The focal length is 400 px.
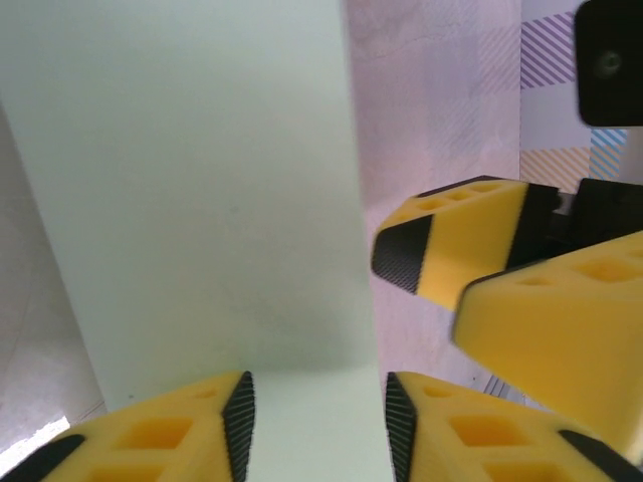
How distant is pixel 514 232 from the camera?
5.61 inches

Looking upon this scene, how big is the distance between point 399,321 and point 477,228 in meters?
0.14

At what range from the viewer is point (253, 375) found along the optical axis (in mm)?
110

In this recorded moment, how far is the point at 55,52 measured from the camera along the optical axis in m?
0.09

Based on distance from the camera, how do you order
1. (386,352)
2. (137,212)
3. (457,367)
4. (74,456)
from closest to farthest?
(74,456), (137,212), (386,352), (457,367)

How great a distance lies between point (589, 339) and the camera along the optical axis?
0.07m

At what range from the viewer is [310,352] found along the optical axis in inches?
4.33

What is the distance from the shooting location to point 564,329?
0.243 ft

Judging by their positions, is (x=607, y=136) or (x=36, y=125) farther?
(x=607, y=136)

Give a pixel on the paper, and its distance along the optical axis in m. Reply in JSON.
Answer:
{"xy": [202, 201], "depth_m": 0.098}

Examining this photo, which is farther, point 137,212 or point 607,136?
point 607,136

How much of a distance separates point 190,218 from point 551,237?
13.1 cm

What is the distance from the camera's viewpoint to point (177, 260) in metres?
0.10

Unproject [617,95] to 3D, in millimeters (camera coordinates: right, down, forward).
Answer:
(100, -49, 129)

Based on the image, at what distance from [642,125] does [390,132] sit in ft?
0.43

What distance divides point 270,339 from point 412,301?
0.628 feet

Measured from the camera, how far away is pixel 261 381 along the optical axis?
0.11 m

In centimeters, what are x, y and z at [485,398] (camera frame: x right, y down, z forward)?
(3.2, 2.9, 7.3)
